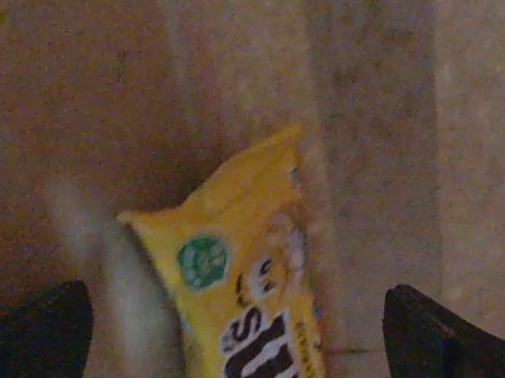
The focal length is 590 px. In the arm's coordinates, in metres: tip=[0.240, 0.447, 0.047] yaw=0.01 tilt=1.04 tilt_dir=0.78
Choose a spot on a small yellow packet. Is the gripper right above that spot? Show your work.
Small yellow packet: at (226, 250)
Where the gripper would land: (207, 277)
Offset right in the image ≈ 0.006 m
Offset up in the image ≈ 0.007 m
Image right, in the arm's axes = (cos(yaw), sin(yaw)) = (cos(0.01), sin(0.01)) = (1.000, 0.010)
Image up, in the arm's axes = (-sin(yaw), cos(yaw)) = (-0.010, 1.000)
Move = offset right * image right + offset up * image up = 0.006 * (1.000, 0.010) + 0.007 * (-0.010, 1.000) = (0.006, 0.007) m
Goal = tip + move = (0.240, 0.447) + (0.006, 0.007) = (0.246, 0.454) m
Length of the move = sqrt(0.006^2 + 0.007^2) = 0.009 m
Lined up (within 0.02 m)? 0.009 < 0.02, so yes
